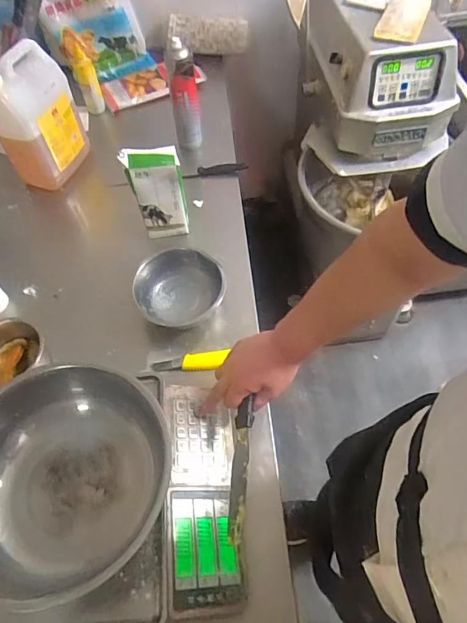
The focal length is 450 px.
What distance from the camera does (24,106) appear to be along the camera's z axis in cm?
90.7

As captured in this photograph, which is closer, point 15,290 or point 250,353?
point 250,353

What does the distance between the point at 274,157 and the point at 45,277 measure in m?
1.214

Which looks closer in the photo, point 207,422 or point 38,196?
point 207,422

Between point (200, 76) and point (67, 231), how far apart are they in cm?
62.8

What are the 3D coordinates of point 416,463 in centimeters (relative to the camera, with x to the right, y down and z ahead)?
(16.6, 13.8, 41.1)

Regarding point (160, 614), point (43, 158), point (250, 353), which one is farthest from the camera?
point (43, 158)

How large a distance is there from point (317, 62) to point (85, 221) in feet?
2.564

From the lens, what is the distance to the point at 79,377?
2.120ft

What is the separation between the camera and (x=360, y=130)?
1120mm

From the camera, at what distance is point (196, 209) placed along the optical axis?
3.544ft

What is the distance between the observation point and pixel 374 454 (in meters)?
0.557

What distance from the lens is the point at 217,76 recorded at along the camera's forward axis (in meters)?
1.414

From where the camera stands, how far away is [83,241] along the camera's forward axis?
1121 mm

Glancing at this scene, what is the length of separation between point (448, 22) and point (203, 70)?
84.7cm

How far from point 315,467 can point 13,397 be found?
1.205 meters

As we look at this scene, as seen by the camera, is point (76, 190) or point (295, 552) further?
point (295, 552)

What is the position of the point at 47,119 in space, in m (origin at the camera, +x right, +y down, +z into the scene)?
(-0.404, -0.417, 0.962)

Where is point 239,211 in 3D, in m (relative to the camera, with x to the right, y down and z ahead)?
(0.014, -0.257, 1.146)

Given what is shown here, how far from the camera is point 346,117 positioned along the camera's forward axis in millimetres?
1093

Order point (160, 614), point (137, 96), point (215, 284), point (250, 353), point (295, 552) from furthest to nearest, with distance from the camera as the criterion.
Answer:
point (295, 552) → point (137, 96) → point (215, 284) → point (250, 353) → point (160, 614)

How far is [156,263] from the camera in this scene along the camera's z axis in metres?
0.875

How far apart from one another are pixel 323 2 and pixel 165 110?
0.518 meters
